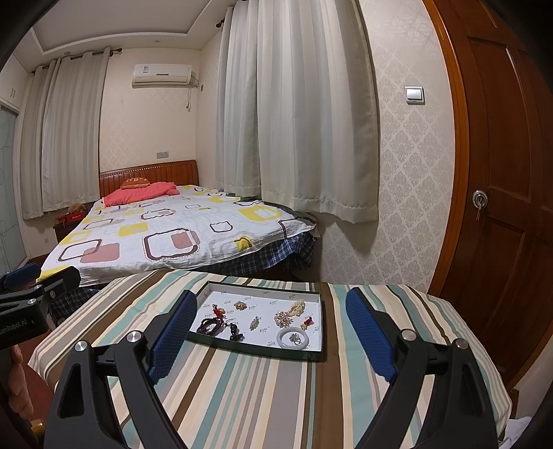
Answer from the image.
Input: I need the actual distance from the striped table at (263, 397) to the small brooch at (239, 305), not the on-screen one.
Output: 27.5 centimeters
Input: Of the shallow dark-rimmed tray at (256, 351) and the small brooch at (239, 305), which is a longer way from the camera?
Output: The small brooch
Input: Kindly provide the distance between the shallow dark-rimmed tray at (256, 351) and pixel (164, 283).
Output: 42.2 centimeters
